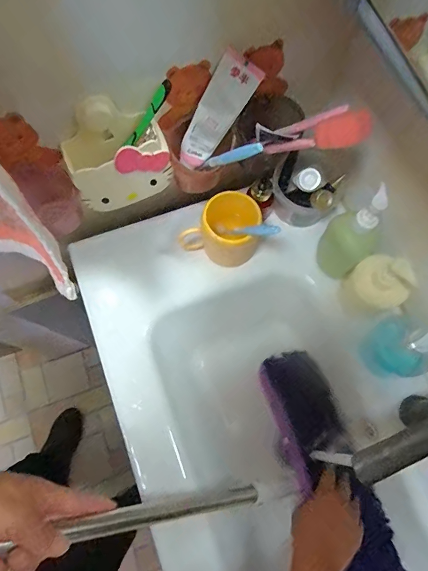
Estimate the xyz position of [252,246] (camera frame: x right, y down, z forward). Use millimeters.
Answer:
(65, -66, 622)

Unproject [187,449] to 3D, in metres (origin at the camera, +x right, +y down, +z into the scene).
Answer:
(-0.040, 0.251, 0.564)

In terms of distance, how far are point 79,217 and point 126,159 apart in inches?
4.88

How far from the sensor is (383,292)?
20.29 inches

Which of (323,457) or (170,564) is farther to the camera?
(323,457)

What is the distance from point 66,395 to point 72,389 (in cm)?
3.2

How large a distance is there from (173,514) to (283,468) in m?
0.21

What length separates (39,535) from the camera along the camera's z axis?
314 mm

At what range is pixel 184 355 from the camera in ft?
1.99

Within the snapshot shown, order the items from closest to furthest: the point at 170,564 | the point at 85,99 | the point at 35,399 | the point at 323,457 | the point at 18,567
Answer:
the point at 18,567 → the point at 85,99 → the point at 170,564 → the point at 323,457 → the point at 35,399

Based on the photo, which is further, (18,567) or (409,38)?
(409,38)

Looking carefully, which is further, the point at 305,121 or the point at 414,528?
the point at 414,528

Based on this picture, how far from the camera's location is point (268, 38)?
0.46 m

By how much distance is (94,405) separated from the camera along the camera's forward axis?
1.30 meters

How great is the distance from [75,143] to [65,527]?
1.391 feet

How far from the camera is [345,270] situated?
0.56 m

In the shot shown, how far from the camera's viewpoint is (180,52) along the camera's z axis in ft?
1.39

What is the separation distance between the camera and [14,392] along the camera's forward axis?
1.38m

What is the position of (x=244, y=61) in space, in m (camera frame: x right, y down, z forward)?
(0.036, -0.266, 0.443)

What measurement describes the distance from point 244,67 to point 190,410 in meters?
0.49

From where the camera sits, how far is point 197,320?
61.7 cm

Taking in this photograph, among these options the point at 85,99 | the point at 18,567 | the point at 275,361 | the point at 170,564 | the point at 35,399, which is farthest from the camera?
the point at 35,399

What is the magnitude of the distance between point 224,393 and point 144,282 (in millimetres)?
225
